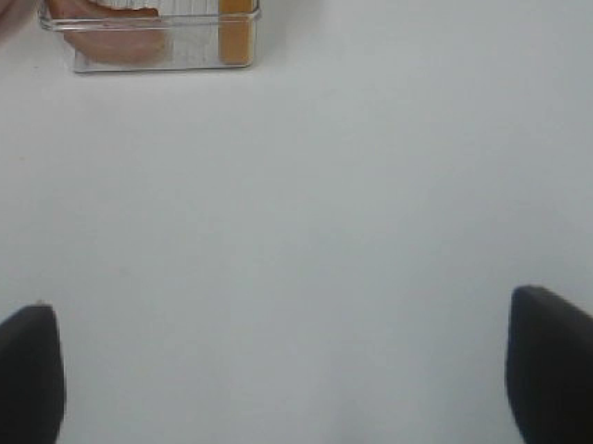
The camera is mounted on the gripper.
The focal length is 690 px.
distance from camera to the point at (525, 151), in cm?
Close to 41.8 cm.
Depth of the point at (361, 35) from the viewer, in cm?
Around 46.7 cm.
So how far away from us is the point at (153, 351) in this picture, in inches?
It's 13.8 in away.
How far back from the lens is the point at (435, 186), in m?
Somewhere near 0.405 m.
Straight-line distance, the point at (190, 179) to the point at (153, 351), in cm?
About 10.4 cm apart.
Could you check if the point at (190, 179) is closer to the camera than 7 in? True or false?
False
